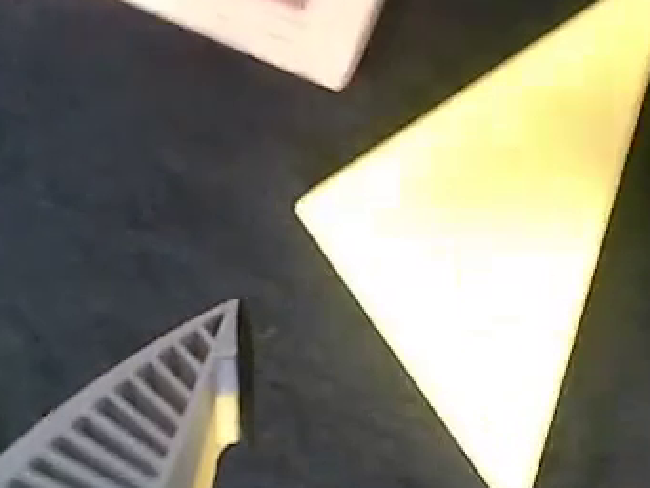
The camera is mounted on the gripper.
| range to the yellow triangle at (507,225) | 14.6cm. |
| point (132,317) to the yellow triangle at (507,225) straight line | 8.2cm. |
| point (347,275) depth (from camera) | 15.8cm. |
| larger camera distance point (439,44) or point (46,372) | Point (46,372). |
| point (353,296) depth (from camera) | 16.5cm. |
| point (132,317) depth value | 18.2cm. |
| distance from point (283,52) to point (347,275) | 4.2cm. |
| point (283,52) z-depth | 14.9cm. |
